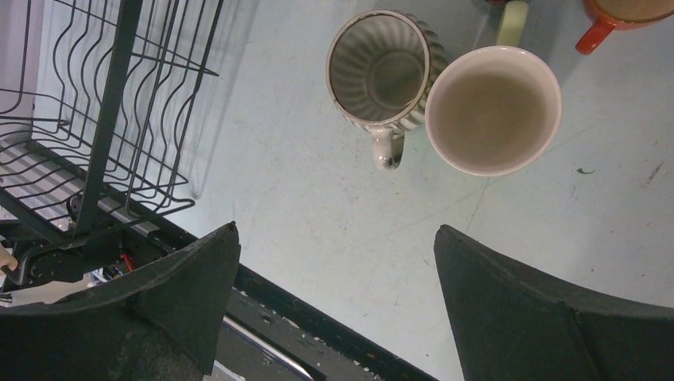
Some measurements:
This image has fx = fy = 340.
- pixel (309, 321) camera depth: 41cm
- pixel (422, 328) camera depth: 36cm
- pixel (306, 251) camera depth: 40cm
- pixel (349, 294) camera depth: 39cm
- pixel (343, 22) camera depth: 35cm
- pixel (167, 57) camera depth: 44cm
